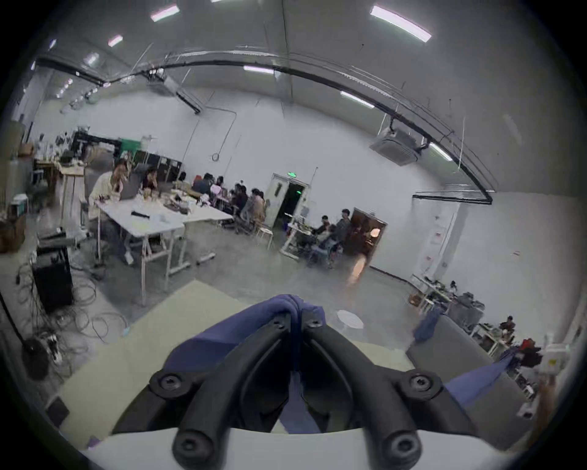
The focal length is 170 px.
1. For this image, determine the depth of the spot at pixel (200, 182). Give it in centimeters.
402.5 cm
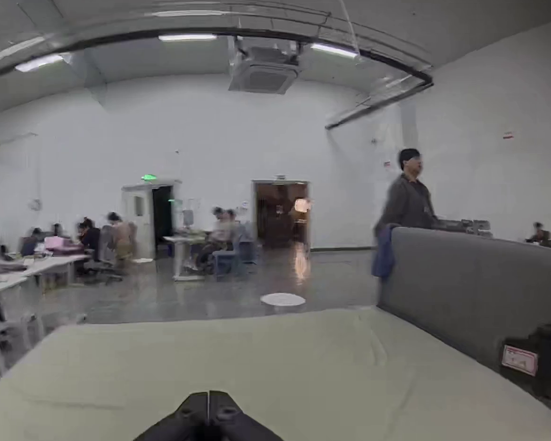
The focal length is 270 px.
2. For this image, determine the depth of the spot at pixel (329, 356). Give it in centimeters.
102.2 cm
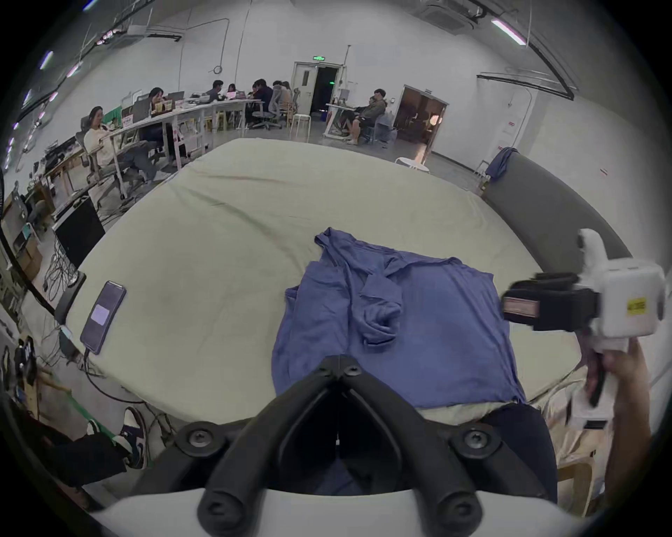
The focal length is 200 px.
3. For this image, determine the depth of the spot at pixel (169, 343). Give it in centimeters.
24.9 cm
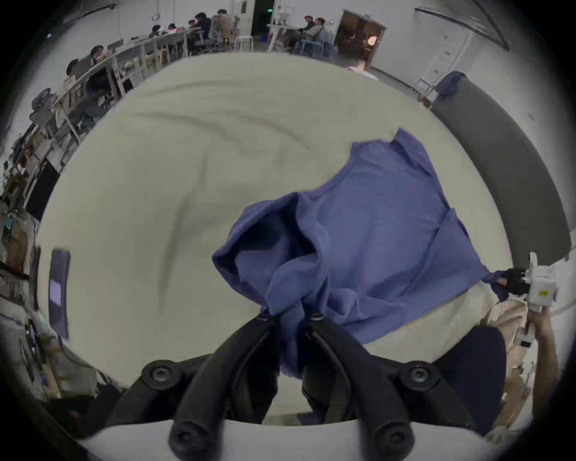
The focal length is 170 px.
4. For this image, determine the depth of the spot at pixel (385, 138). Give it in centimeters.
37.2 cm
